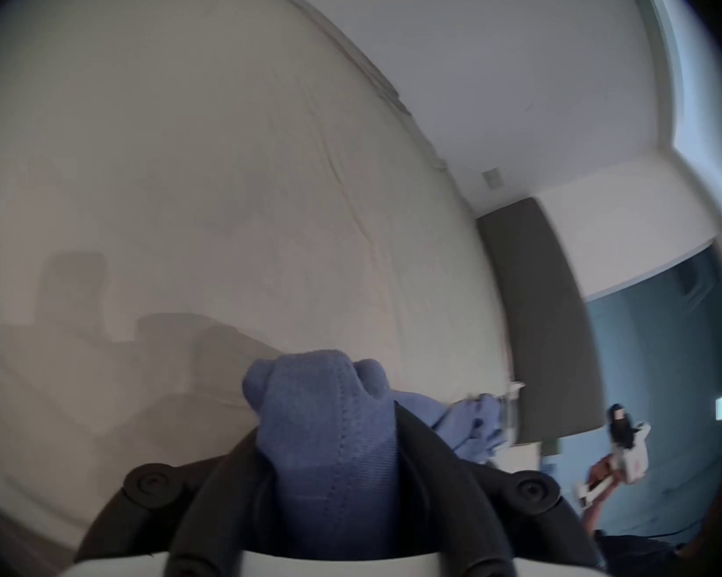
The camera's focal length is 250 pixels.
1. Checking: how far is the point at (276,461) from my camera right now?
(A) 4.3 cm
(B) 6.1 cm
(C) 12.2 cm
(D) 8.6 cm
(B)
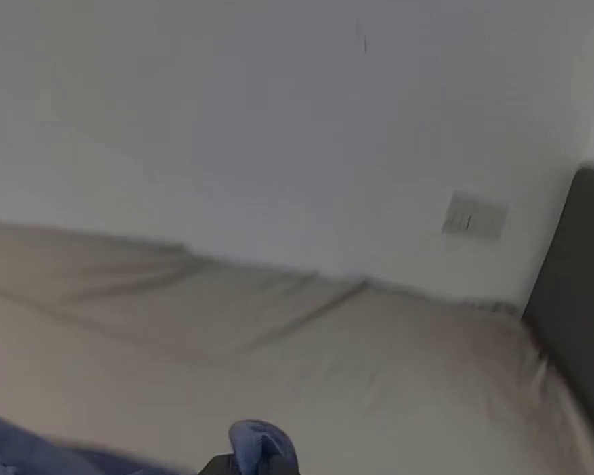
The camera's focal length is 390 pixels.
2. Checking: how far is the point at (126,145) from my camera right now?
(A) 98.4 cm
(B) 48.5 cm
(A)
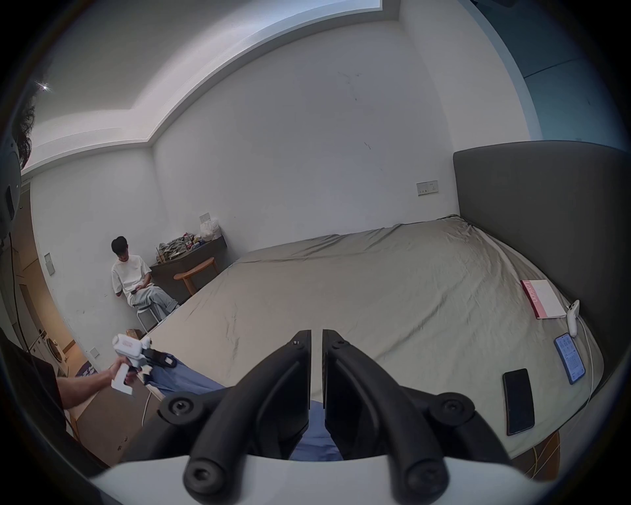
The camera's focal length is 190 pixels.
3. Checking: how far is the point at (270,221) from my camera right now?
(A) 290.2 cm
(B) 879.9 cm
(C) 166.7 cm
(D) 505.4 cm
(C)
